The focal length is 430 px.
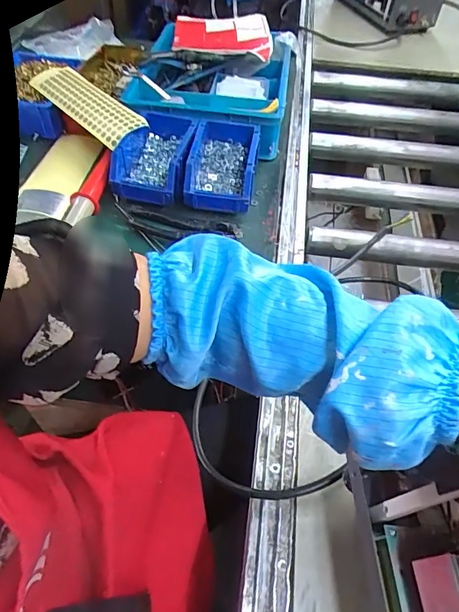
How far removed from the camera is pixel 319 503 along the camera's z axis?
428 mm

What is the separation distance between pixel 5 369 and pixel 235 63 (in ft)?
2.649

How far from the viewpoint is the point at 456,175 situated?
0.948 m

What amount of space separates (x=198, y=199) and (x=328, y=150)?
412mm

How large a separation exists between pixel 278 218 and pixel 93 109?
359mm

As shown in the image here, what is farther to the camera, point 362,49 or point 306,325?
point 362,49

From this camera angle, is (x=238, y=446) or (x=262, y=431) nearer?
(x=262, y=431)

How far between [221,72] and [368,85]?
0.456 meters

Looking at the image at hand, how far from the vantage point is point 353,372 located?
23.3 cm

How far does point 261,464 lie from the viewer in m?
0.467

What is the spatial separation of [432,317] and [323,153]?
2.513 feet

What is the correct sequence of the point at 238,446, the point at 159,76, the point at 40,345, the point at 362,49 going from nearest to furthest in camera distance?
the point at 40,345
the point at 238,446
the point at 159,76
the point at 362,49

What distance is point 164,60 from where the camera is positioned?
31.92 inches

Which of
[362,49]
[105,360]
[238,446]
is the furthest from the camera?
[362,49]

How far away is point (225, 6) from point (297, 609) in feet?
4.806

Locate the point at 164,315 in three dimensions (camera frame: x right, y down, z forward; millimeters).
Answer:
(-43, 6, 283)

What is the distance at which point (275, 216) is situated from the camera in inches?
26.72

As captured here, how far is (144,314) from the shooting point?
0.277 meters

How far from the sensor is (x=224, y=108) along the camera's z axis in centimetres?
72.5

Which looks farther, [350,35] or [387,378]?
[350,35]

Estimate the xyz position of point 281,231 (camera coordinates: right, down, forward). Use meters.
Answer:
(0.086, -0.123, 0.701)

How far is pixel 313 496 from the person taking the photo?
43.0 cm

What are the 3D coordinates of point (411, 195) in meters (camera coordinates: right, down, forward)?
(0.338, -0.207, 0.798)
